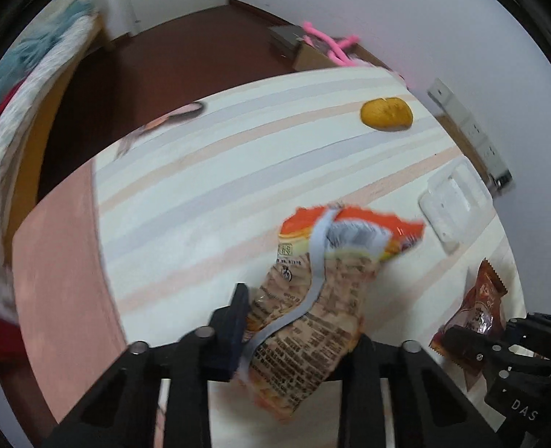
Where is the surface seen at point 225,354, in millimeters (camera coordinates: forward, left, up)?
(68, 18, -46)

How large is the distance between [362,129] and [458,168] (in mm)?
125

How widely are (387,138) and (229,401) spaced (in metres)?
0.260

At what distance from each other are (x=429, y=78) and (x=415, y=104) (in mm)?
572

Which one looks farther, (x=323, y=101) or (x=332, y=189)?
(x=323, y=101)

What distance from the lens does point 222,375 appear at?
6.2cm

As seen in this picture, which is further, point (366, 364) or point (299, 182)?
point (299, 182)

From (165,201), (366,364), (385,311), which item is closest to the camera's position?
(366,364)

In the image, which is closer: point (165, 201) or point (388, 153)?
point (165, 201)

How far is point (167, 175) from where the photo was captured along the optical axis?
16.7cm

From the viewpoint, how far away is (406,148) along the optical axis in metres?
0.187

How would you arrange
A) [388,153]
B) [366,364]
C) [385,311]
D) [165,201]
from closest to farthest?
[366,364] → [385,311] → [165,201] → [388,153]

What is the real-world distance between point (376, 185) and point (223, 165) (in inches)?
4.96

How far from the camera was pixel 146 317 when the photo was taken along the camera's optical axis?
13.2 centimetres

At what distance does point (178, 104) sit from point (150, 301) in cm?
90.2

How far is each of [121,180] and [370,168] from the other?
220 millimetres

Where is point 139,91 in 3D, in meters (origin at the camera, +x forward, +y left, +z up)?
(0.817, 0.671, 0.663)

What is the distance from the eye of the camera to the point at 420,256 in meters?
0.152

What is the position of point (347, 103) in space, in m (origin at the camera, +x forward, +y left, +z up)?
(0.201, -0.075, 0.126)

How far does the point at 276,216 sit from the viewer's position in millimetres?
158

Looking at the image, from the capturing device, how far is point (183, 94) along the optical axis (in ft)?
2.609

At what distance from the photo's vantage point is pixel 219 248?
150mm

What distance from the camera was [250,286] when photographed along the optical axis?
0.142 meters
